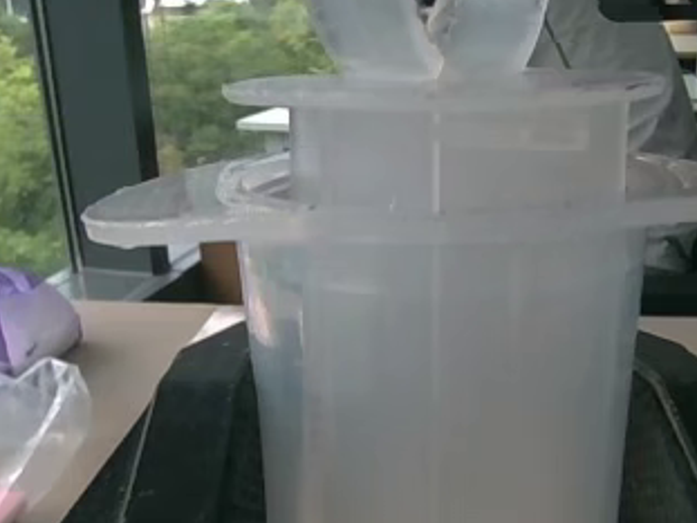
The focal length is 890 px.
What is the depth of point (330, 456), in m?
0.076
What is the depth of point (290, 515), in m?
0.080
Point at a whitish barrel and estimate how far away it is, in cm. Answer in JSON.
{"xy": [440, 432], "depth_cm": 7.3}
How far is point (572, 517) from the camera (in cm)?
7.8
